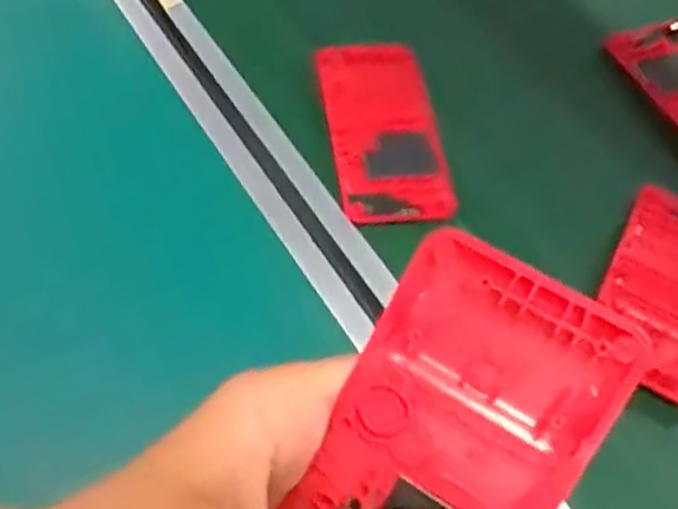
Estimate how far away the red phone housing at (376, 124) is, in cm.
47.9
